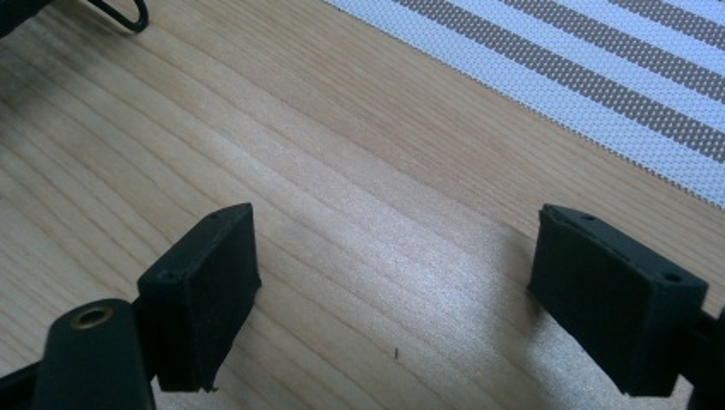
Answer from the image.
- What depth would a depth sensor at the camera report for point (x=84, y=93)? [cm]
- About 12.7 cm
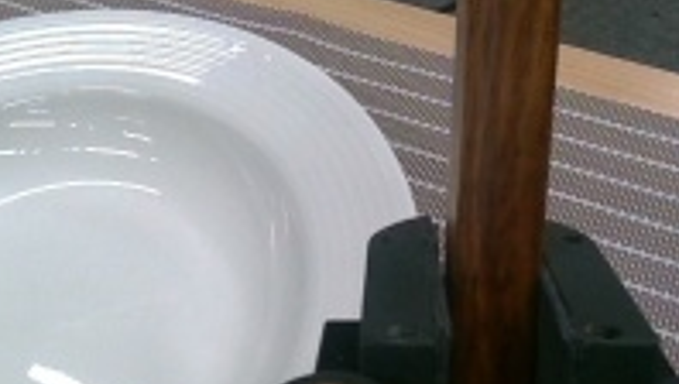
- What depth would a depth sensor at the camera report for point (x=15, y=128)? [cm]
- About 25.2 cm
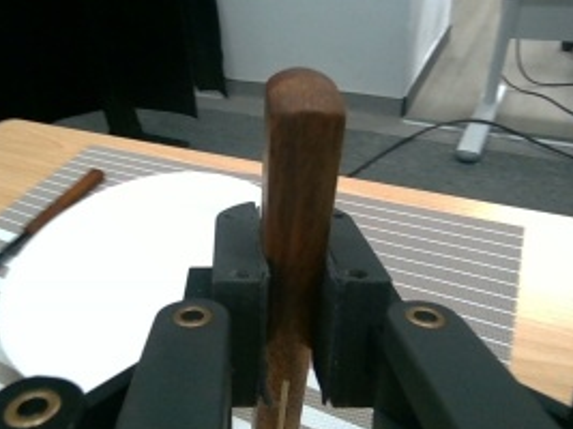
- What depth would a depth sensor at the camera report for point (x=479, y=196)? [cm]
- About 142.5 cm
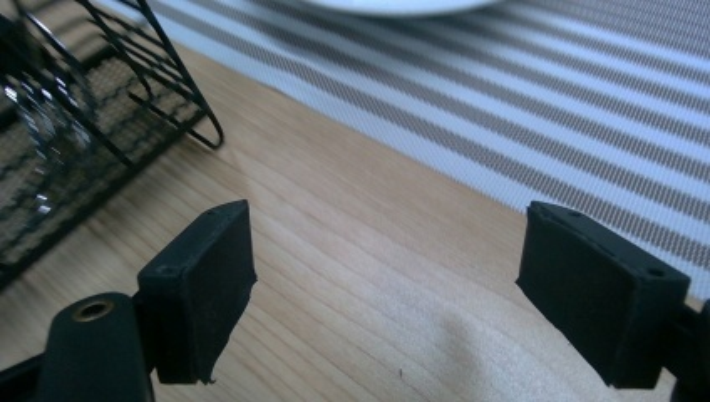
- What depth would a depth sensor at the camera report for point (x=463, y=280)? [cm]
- About 15.2 cm
